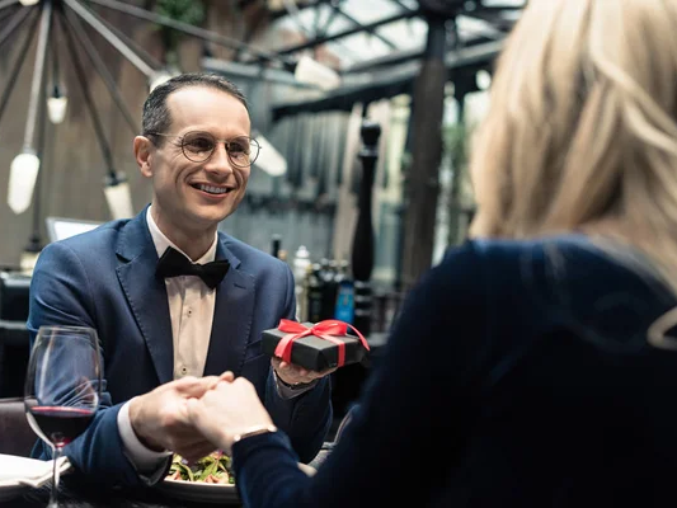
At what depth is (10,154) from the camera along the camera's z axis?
23.9 ft

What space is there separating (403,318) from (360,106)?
8102 mm

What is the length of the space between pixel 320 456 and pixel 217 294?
0.42 meters

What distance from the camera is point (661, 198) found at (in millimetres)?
737

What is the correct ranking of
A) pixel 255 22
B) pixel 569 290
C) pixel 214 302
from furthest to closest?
pixel 255 22 → pixel 214 302 → pixel 569 290

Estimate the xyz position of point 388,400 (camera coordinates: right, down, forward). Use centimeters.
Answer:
(5, 14, 77)

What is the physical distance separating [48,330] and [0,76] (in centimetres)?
690

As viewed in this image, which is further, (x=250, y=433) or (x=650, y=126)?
(x=250, y=433)

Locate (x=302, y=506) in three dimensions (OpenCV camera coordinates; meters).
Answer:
(-0.04, 0.25, 0.83)

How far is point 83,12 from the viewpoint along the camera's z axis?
472 centimetres

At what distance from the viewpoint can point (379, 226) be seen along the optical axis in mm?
9552

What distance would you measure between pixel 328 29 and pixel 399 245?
2602 millimetres

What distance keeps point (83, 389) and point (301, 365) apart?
1.03ft

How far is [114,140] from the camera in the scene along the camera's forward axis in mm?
7921

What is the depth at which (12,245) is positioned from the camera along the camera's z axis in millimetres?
7368

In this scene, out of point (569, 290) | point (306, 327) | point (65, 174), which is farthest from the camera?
point (65, 174)

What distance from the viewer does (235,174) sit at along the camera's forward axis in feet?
6.08

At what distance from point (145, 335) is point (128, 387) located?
0.35ft

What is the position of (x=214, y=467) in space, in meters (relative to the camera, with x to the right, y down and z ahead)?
(-0.21, 0.36, 1.39)

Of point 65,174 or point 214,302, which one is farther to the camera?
point 65,174

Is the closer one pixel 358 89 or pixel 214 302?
pixel 214 302

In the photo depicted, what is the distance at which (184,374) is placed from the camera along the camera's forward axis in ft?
5.82

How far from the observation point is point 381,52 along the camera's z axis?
9.71 m
